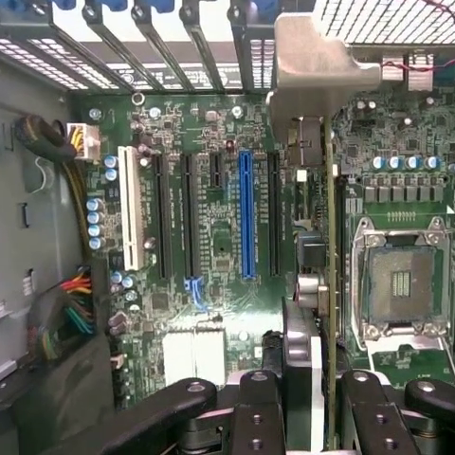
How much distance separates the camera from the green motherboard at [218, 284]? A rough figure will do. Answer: About 11 in.
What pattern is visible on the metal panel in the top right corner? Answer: A grid of small openings
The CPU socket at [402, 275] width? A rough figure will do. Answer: About 3 in.
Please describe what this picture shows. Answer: The picture shows the inside of a computer case, with a robotic gripper holding an upright expansion card above a green circuit board.
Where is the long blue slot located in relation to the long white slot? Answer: The long blue slot is to the right of the long white slot.
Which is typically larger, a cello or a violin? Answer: A cello is typically larger than a violin.
